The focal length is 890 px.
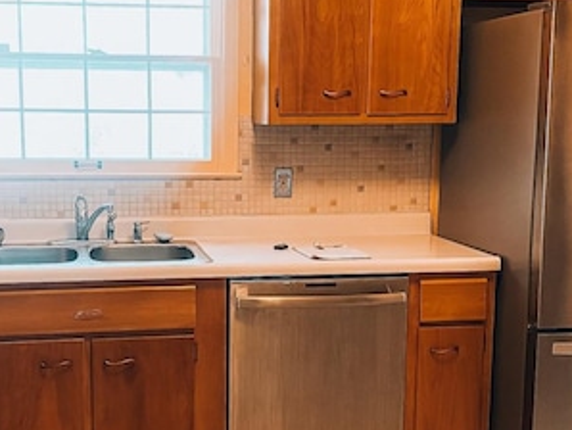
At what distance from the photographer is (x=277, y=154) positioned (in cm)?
347

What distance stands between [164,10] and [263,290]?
121 cm

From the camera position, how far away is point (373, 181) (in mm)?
3572

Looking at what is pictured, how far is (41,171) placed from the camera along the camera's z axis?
129 inches

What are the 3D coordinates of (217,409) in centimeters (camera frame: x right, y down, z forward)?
(-22, 64, 289)

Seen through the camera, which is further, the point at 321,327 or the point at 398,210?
the point at 398,210

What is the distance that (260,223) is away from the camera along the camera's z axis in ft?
11.4

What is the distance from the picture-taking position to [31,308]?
8.83 feet

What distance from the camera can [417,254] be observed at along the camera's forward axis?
10.3ft

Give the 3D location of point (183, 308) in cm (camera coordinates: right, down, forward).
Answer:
(-33, 30, 282)

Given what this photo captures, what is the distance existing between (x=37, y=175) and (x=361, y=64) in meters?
1.24

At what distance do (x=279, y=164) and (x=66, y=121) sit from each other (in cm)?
83

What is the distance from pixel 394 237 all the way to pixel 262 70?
0.85 meters

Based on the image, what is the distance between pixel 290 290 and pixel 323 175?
75cm

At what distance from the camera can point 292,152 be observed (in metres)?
3.49

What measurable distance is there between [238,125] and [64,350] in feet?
3.81

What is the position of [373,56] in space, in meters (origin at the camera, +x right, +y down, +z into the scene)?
(0.30, -0.55, 3.17)

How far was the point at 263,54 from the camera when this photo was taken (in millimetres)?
3209

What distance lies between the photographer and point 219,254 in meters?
3.07

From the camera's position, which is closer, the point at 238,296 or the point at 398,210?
the point at 238,296
